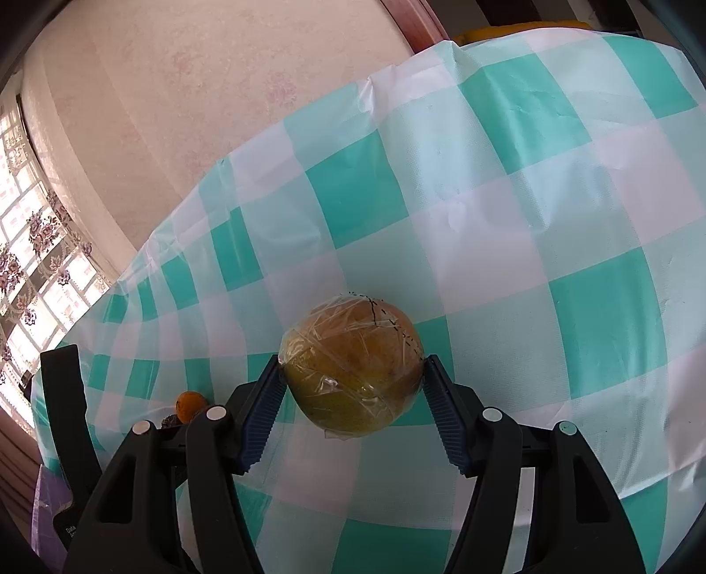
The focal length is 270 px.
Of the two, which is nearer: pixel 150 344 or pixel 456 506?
pixel 456 506

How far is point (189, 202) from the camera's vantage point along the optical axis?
0.21 meters

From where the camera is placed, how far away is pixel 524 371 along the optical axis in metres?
0.11

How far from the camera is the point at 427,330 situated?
5.72 inches

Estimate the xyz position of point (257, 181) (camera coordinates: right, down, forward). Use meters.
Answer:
(-0.070, -0.080, 0.174)

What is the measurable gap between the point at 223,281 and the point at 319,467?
167mm

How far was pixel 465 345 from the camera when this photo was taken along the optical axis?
12.9 centimetres

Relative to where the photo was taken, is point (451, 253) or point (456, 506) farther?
point (451, 253)

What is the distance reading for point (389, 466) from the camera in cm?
12.4

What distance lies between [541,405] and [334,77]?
1.846 feet

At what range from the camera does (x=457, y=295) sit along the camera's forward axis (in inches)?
5.37

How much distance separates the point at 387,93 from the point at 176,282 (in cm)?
27.4

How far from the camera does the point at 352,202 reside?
0.16 m

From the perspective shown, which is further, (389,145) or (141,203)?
(141,203)

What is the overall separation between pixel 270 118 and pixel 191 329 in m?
0.48

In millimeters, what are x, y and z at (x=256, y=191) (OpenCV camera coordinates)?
(-70, -73, 176)

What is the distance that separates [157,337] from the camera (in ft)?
0.95

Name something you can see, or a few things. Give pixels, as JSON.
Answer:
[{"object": "film-wrapped yellow-green fruit", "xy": [353, 366]}]
